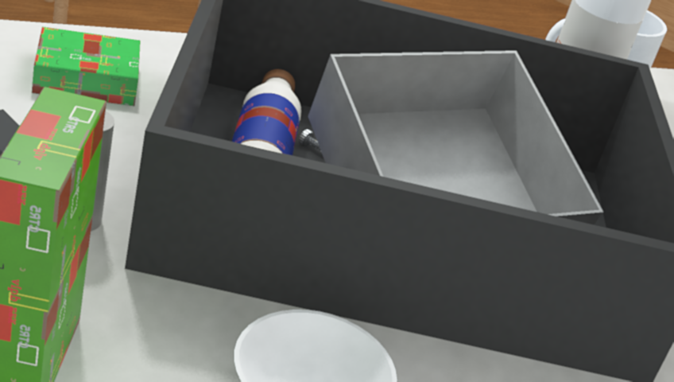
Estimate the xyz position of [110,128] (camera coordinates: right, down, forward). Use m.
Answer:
(-0.161, -0.044, 0.804)

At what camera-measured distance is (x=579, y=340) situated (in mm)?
826

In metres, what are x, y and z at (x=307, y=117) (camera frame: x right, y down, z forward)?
(-0.028, -0.068, 1.050)

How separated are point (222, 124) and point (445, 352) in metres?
0.313

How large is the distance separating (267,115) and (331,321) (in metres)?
0.223

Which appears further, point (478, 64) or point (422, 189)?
point (478, 64)

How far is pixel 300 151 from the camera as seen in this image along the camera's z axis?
0.999 m

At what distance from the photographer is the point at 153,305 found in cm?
79.7

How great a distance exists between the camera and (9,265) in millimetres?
618

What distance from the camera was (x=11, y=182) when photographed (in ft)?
1.929

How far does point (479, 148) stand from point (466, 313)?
0.701 ft

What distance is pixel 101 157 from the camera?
0.812 metres

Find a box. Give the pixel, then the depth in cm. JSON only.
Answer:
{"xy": [87, 65], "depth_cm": 98.8}

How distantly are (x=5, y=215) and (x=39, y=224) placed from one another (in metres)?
0.018

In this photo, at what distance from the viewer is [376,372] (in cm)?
76.1

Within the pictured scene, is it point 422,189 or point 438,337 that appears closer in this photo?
point 422,189

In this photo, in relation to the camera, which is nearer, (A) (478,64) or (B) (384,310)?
(B) (384,310)

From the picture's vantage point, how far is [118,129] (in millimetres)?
970
